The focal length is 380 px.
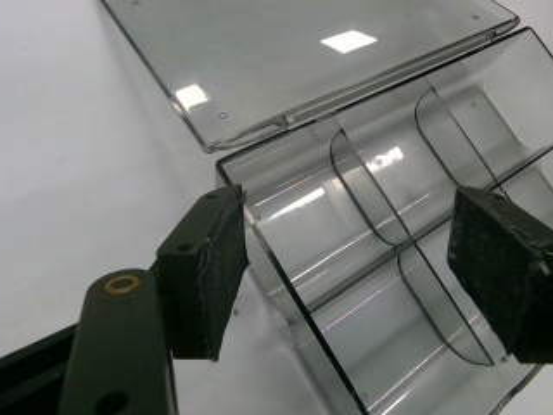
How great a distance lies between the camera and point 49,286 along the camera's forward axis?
5.93 inches

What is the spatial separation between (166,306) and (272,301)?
0.09 meters

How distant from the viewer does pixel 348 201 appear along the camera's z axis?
0.18 m

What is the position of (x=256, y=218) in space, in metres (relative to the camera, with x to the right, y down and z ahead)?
(-0.008, 0.005, 0.170)

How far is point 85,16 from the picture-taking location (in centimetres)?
19.0

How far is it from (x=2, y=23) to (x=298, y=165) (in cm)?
14.8

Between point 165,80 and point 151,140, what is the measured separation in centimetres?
3.3

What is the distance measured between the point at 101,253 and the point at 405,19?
0.710 ft

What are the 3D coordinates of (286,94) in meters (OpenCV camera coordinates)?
(0.005, -0.059, 0.196)

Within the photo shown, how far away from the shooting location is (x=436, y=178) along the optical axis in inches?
7.64

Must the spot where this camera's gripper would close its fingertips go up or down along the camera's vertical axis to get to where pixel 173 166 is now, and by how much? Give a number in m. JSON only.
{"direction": "up", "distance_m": 0.020}

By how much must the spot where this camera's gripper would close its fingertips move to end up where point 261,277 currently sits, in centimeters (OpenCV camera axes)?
(-2.6, 2.8, 5.0)

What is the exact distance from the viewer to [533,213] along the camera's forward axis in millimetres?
200

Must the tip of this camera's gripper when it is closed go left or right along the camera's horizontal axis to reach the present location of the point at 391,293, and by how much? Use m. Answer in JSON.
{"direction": "right", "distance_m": 0.033}

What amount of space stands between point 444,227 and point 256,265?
0.10 m

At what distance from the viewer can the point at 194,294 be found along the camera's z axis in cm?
7.3

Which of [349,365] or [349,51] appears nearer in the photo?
[349,365]

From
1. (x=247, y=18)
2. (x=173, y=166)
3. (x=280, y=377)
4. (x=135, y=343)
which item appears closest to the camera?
(x=135, y=343)

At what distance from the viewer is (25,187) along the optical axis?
160 mm

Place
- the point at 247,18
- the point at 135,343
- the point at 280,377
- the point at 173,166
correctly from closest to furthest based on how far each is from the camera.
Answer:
1. the point at 135,343
2. the point at 280,377
3. the point at 173,166
4. the point at 247,18

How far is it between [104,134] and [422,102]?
6.33 inches

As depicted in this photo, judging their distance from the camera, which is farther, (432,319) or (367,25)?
(367,25)

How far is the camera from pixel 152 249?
16.0 cm

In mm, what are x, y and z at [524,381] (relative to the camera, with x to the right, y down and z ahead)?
(87, 61, 124)

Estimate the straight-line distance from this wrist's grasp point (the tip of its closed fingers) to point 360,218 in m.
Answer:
0.07

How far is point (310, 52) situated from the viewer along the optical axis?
0.21 metres

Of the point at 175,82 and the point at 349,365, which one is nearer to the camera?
the point at 349,365
